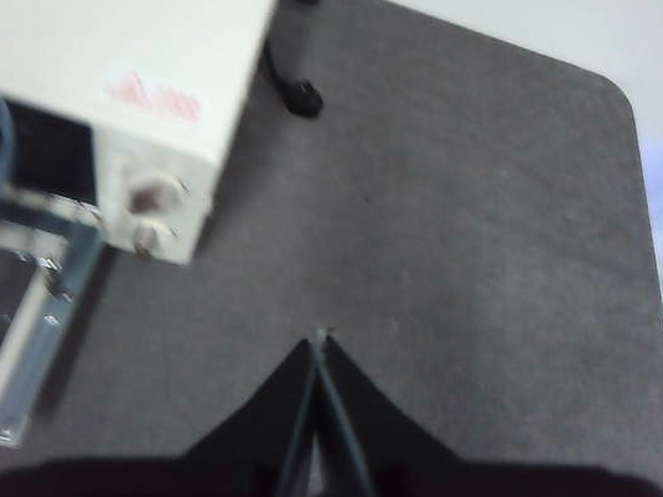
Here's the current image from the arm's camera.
does the camera sit more than 42 cm from the oven at pixel (x=77, y=35)
Reply YES or NO.
NO

Which of these is closer to the viewer: point (x=60, y=198) or point (x=460, y=239)? Reply in plain English.
Comparing point (x=60, y=198) and point (x=460, y=239), the smaller distance from the camera belongs to point (x=60, y=198).

How far off is point (x=550, y=381) from whoever took this picture, in cm? Reply in plain English.
Point (x=550, y=381) sits 57.0 cm from the camera.

Is point (x=496, y=387) more in the foreground than point (x=242, y=98)? Reply YES or NO.
NO

Work out whether point (x=290, y=207) or point (x=443, y=174) is the more distant one. Reply in plain English.
Of point (x=290, y=207) and point (x=443, y=174), the one sitting further away is point (x=443, y=174).

